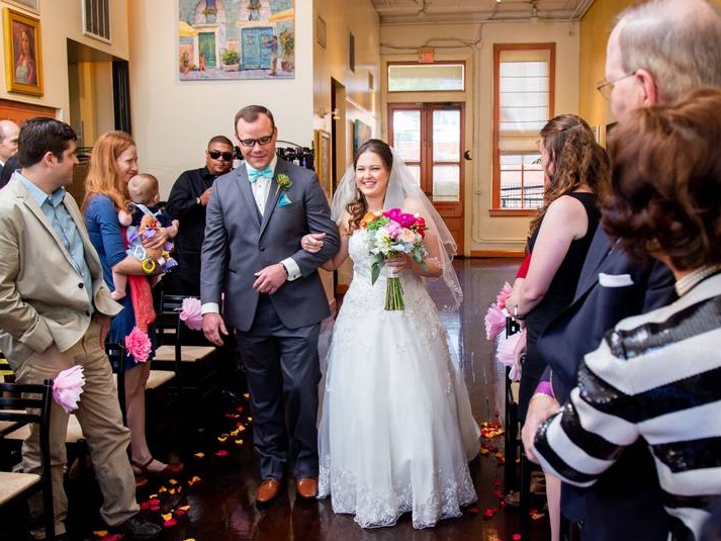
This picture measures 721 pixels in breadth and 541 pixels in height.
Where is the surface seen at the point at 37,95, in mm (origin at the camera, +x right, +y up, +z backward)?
(-2681, 1456, -6071)

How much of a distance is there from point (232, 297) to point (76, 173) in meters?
3.99

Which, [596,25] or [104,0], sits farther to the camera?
[596,25]

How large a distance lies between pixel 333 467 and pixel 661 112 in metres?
2.74

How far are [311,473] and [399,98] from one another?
1182 centimetres

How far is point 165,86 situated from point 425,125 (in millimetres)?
7615

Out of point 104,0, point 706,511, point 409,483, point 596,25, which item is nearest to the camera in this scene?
point 706,511

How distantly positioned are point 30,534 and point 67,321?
89 cm

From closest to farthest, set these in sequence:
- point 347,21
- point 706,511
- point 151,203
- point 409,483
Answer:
point 706,511, point 409,483, point 151,203, point 347,21

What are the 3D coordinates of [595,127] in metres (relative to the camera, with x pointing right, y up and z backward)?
(3.82, 2.32, -11.48)

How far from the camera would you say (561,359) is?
1267 mm

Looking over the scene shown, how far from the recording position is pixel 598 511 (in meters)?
1.14

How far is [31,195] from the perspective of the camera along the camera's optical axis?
9.14 feet

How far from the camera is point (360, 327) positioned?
11.0ft

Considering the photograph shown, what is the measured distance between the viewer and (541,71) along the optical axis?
1403cm

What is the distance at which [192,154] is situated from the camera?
7.80m

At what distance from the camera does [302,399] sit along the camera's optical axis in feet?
11.6

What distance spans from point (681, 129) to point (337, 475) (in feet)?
9.03

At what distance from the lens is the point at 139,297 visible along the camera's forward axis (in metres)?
3.77

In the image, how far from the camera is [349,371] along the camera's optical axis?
3.32 metres

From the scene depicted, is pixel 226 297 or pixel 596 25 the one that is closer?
pixel 226 297

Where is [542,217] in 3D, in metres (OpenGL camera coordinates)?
(0.67, 0.19, -2.60)

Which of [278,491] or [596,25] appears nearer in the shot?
[278,491]
